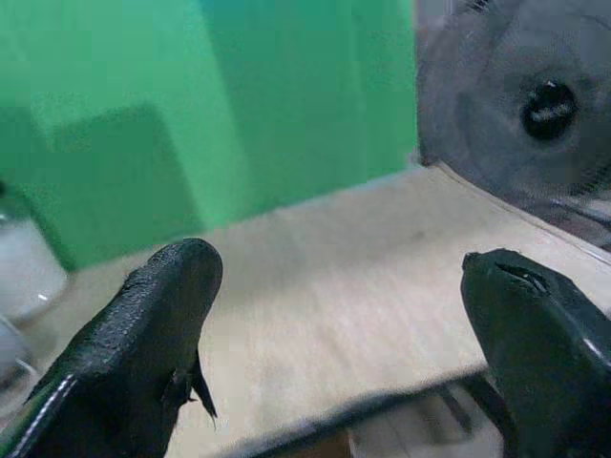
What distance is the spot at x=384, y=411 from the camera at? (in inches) 10.1in.
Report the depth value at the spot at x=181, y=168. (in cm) 49.2cm.
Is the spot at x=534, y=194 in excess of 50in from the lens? Nope.
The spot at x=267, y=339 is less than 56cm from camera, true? Yep.
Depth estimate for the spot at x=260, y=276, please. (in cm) 41.5cm.
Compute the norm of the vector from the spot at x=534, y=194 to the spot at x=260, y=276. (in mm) 575mm.
